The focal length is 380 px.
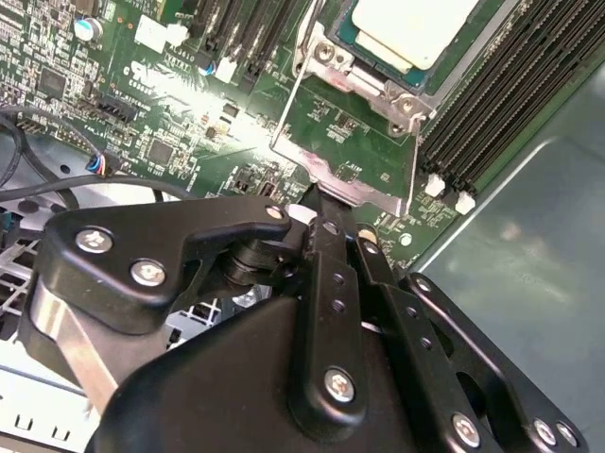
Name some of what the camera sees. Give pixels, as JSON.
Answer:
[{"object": "cpu cover", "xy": [350, 187]}]

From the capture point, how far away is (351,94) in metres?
0.18

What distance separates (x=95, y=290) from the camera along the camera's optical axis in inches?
2.52

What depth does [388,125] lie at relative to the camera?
0.19 m

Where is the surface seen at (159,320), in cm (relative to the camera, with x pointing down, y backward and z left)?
(1.8, -6.9, 2.6)

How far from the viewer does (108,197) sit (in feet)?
0.76

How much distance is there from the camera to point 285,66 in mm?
175

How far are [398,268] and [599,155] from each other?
0.12 meters

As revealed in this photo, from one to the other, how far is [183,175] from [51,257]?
14.7 centimetres

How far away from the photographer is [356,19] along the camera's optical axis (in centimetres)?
15.7

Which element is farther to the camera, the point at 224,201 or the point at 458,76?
the point at 458,76

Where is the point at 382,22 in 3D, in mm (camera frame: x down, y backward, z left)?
(-86, -157, -34)

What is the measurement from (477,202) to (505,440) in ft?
0.48

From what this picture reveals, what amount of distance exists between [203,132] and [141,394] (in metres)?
0.16

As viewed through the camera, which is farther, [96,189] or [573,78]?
[96,189]

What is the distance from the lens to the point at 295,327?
0.257 ft

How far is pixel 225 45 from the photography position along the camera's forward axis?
16.4 centimetres

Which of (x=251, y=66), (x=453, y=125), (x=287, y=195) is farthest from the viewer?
(x=287, y=195)
